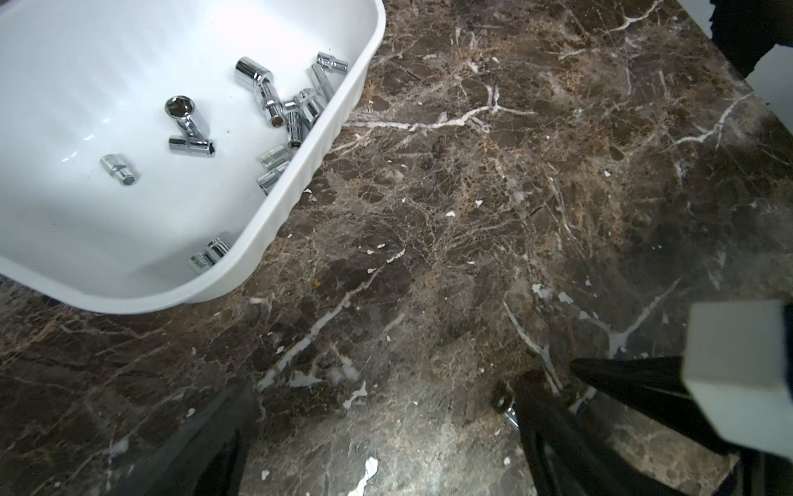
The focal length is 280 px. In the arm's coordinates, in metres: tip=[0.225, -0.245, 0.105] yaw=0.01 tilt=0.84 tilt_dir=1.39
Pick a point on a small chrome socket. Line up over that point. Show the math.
Small chrome socket: pixel (114, 164)
Going straight down, the gripper lands at: (361, 375)
Error right in the picture: about -0.166 m
Error up in the picture: about 0.122 m
Picture right, in the arm's axes = (cos(yaw), sin(yaw)) = (cos(0.01), sin(0.01)) = (1.000, 0.010)
Picture up, in the arm's axes = (-sin(yaw), cos(yaw)) = (-0.010, 1.000)
Move = error right * picture right + error up * picture up = -0.166 * (1.000, 0.010) + 0.122 * (-0.010, 1.000) = (-0.167, 0.120) m
Target = tip + move = (0.225, -0.245) + (-0.167, 0.120) = (0.058, -0.125) m
Length of the move = sqrt((-0.167)^2 + 0.120^2) = 0.206 m
Lined up before moving (within 0.02 m)? 0.206 >= 0.02, so no
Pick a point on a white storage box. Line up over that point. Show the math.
White storage box: pixel (100, 243)
Going straight down, the gripper lands at: (361, 375)
Error right in the picture: about -0.161 m
Error up in the picture: about 0.073 m
Picture right, in the arm's axes = (cos(yaw), sin(yaw)) = (cos(0.01), sin(0.01)) = (1.000, 0.010)
Picture up, in the arm's axes = (-sin(yaw), cos(yaw)) = (-0.010, 1.000)
Move = error right * picture right + error up * picture up = -0.161 * (1.000, 0.010) + 0.073 * (-0.010, 1.000) = (-0.162, 0.071) m
Target = tip + move = (0.225, -0.245) + (-0.162, 0.071) = (0.063, -0.174) m
Length of the move = sqrt((-0.162)^2 + 0.071^2) = 0.177 m
Lined up before moving (within 0.02 m)? 0.177 >= 0.02, so no
